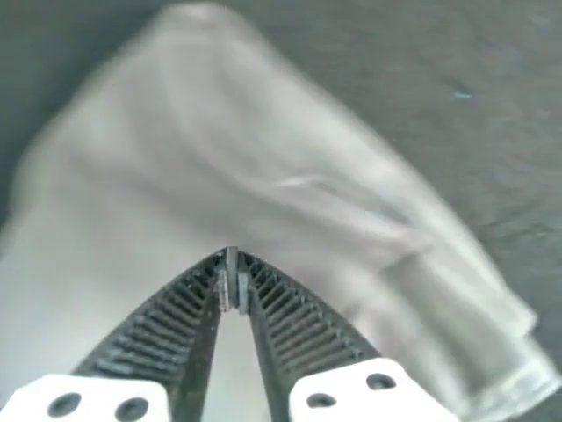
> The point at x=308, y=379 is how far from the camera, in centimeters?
7.9
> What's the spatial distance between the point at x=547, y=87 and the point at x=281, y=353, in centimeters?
12.6
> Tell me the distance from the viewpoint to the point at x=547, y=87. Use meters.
0.135
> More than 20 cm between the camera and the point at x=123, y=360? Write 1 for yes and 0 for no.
0
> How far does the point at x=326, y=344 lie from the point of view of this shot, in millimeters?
91
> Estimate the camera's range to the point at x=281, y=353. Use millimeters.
90
